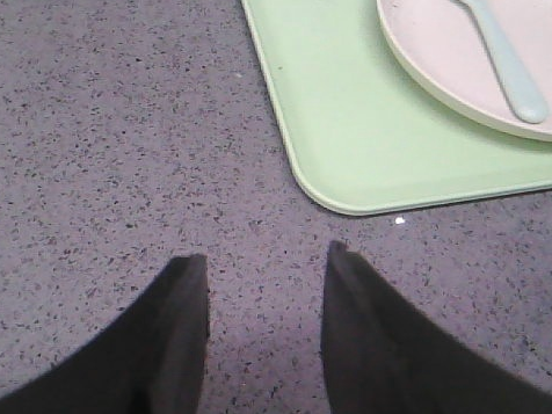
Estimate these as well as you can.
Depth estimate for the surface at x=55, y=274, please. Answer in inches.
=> 10.8
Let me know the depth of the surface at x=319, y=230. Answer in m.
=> 0.307
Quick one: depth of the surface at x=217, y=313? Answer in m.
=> 0.276
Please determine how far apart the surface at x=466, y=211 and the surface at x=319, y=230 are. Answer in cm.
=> 8.6
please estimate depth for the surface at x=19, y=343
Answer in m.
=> 0.258
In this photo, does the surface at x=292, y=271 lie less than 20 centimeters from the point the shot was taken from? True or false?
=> False.
